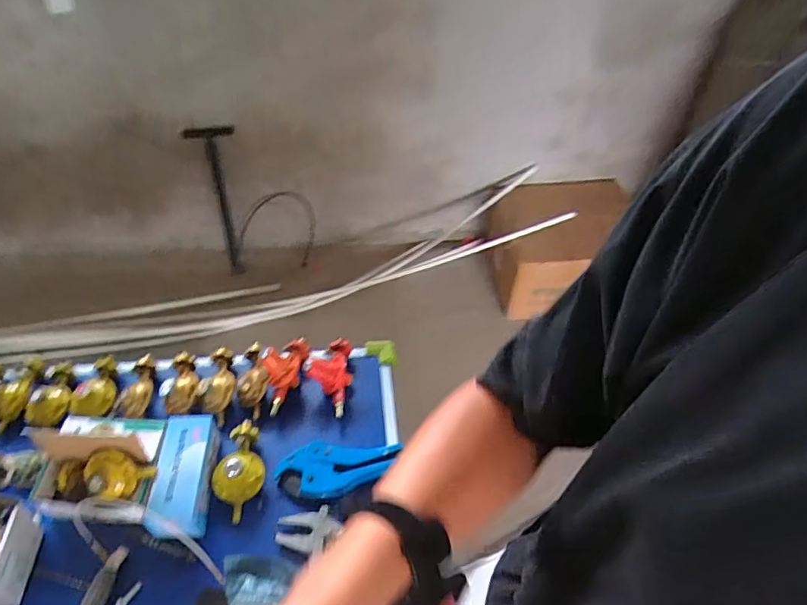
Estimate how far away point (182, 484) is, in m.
0.791
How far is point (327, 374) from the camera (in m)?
0.920
